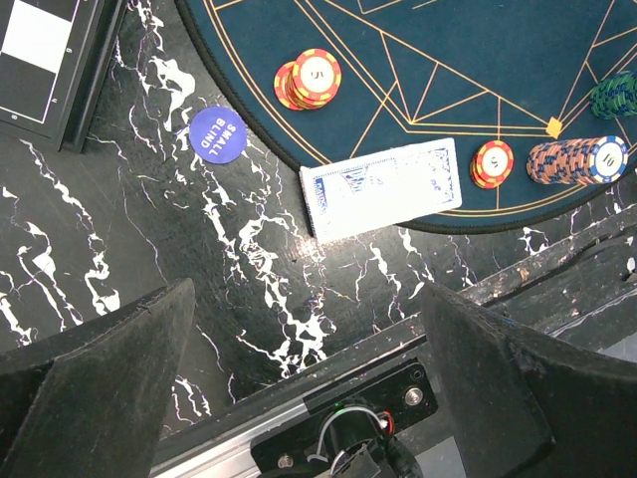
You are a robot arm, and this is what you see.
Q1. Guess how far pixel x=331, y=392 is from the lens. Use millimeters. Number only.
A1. 404

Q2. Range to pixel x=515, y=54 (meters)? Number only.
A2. 0.368

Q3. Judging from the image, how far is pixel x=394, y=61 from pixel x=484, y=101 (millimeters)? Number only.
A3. 98

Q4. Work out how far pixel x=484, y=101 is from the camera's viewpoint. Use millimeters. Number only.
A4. 371

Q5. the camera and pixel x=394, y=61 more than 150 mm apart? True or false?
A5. true

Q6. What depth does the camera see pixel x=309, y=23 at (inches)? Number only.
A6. 12.9

